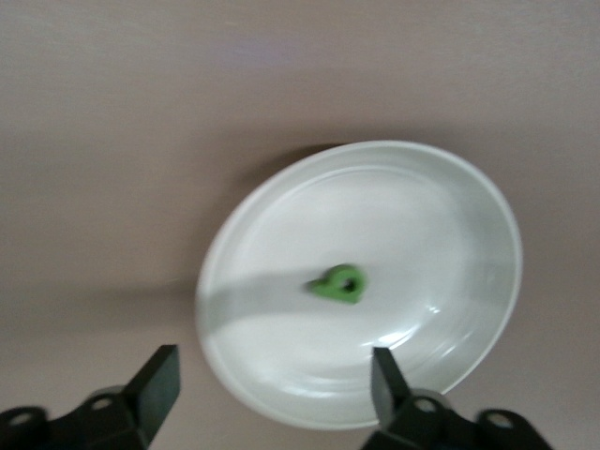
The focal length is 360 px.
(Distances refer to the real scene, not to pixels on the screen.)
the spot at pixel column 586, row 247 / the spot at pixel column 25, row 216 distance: 14.3 inches.
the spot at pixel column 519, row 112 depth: 8.5 inches.
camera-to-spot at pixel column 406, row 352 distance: 10.3 inches.
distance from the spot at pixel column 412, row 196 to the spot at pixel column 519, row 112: 3.3 inches.
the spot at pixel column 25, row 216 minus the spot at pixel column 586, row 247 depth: -2.4 inches.
